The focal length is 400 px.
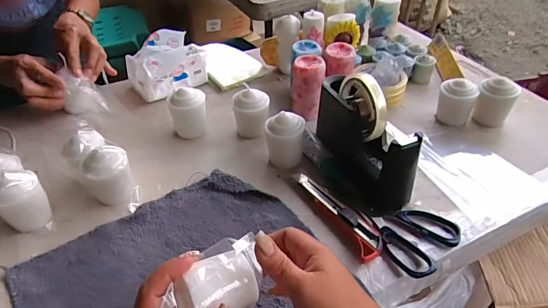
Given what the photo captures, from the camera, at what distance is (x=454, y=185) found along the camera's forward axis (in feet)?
1.80

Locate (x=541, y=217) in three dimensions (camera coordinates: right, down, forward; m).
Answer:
(0.361, 0.086, 0.541)

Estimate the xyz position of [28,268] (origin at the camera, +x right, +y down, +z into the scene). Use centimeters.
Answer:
(-28.1, 13.1, 45.5)

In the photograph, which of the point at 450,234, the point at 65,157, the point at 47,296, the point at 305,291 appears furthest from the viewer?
the point at 65,157

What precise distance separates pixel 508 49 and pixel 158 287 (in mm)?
2780

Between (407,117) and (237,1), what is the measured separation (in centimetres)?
65.8

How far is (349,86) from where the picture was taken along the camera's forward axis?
0.55 m

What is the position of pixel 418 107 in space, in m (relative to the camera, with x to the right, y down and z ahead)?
(0.250, -0.081, 0.701)

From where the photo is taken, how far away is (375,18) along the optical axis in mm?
813

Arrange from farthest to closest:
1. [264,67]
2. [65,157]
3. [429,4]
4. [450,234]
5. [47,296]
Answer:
[429,4] → [264,67] → [65,157] → [450,234] → [47,296]

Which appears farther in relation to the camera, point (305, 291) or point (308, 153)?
point (308, 153)

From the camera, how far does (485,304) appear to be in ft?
1.75

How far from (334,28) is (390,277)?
0.47 metres

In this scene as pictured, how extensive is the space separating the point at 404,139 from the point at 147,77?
44.7 cm

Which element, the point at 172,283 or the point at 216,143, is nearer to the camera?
the point at 172,283

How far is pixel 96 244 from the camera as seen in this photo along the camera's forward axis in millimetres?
481

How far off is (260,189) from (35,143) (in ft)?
1.23

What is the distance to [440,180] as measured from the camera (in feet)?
1.82

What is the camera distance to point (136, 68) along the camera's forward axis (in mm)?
715

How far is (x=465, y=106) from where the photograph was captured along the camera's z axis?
639 millimetres

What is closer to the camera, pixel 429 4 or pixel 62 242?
pixel 62 242

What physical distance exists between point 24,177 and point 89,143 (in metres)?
0.09

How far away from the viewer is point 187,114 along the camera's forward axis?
61.6cm
